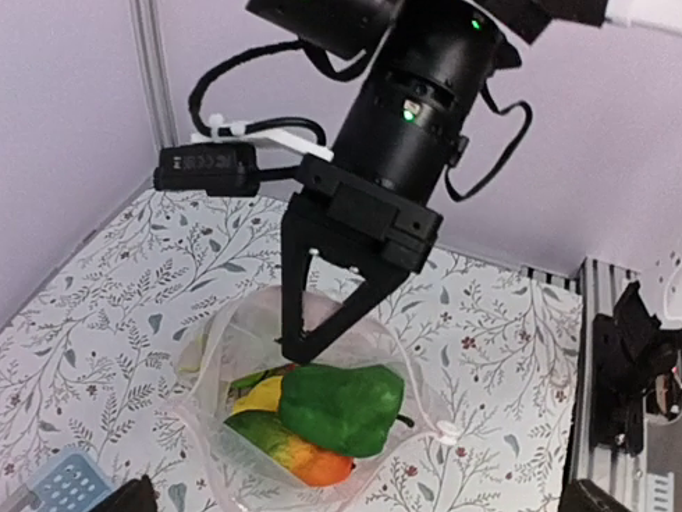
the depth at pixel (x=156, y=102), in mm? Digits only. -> 739
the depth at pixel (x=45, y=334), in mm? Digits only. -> 530
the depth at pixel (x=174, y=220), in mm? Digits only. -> 693
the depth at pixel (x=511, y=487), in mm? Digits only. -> 416
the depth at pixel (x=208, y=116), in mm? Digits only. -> 752
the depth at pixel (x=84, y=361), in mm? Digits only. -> 506
